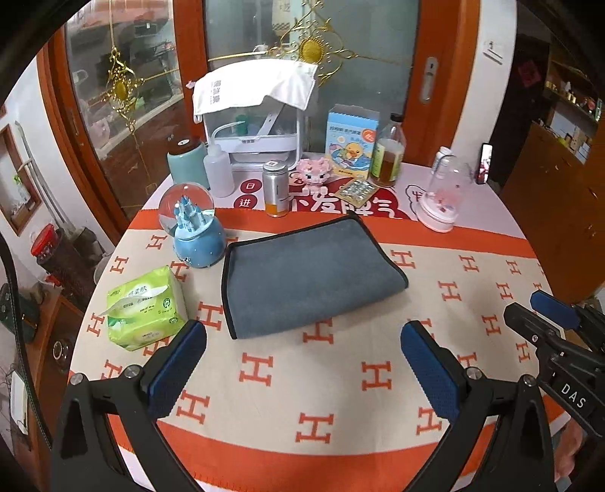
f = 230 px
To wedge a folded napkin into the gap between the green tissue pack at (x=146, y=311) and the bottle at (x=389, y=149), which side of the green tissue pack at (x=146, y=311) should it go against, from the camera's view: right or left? right
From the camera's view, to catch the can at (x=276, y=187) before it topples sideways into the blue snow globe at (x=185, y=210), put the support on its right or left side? left
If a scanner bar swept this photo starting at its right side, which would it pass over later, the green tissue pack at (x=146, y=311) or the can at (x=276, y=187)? the green tissue pack
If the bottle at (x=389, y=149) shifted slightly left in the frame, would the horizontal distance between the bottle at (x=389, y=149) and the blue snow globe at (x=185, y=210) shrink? yes
